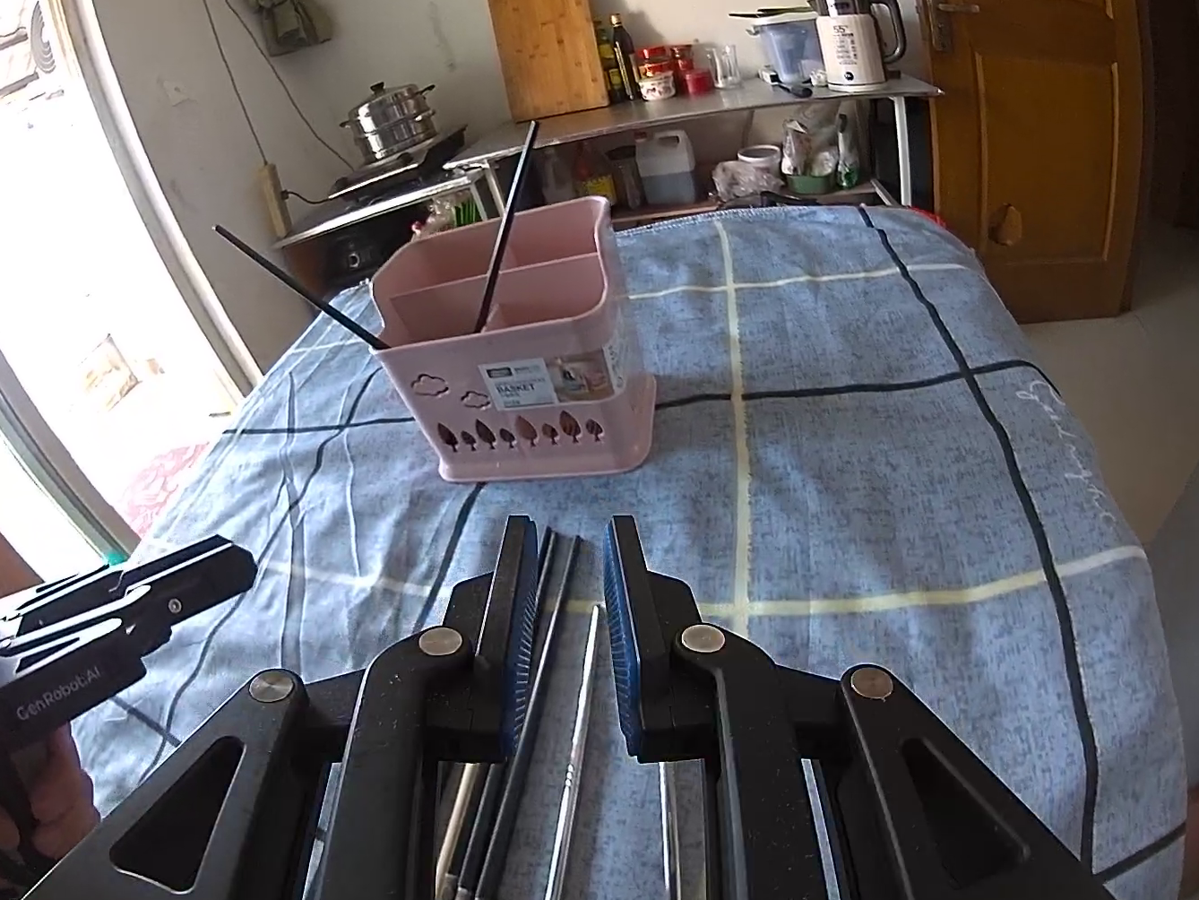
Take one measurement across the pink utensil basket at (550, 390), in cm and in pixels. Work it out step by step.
Physical size ≈ 17.3 cm
Opposite edges: (478, 224), (544, 477)
Apparent size = √((544 - 478)² + (477 - 224)²) = 261 px
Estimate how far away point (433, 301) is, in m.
0.339
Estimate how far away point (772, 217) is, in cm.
55.0
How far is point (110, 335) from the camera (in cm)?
305.8
